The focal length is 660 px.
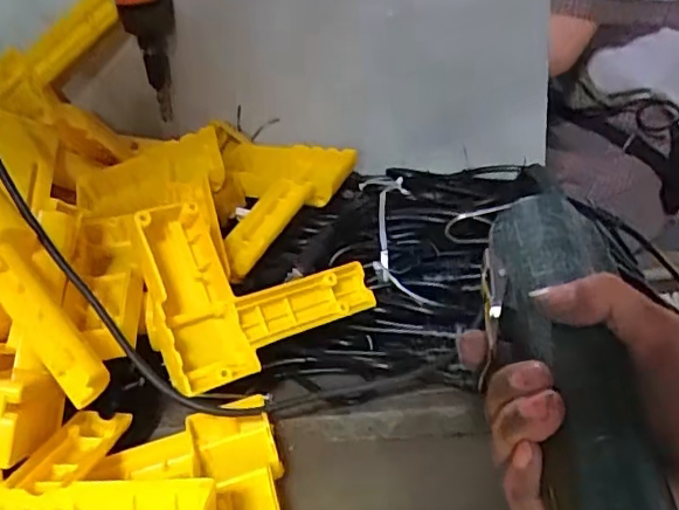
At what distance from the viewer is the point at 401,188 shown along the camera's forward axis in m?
0.545

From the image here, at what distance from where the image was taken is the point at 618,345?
24.7 cm

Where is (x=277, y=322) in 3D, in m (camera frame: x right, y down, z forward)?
(-0.040, 0.044, 0.428)

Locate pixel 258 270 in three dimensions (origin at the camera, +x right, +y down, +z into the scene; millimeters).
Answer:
(-57, 11, 467)

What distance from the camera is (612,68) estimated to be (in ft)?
2.998

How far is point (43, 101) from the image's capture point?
22.47 inches

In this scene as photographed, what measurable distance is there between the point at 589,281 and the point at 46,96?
0.496 m

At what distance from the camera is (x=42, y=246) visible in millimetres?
386

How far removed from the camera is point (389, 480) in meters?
0.359

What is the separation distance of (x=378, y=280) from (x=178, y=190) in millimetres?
160

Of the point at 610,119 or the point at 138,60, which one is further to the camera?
the point at 610,119

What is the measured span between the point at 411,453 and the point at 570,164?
2.490 feet

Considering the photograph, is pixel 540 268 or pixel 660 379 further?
pixel 540 268

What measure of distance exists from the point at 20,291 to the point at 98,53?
302mm

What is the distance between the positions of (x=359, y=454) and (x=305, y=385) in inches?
3.20

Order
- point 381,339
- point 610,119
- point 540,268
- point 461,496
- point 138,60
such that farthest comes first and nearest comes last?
1. point 610,119
2. point 138,60
3. point 381,339
4. point 461,496
5. point 540,268

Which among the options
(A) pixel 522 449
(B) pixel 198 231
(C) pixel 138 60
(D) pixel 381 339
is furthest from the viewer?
(C) pixel 138 60

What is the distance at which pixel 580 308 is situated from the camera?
248mm

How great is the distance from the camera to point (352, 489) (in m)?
0.357

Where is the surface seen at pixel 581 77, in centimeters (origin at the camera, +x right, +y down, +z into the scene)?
(33.4, -24.5, 92.1)

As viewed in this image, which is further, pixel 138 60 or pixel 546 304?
pixel 138 60

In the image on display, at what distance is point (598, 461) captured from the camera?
0.215 meters

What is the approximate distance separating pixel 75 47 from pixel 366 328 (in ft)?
1.184
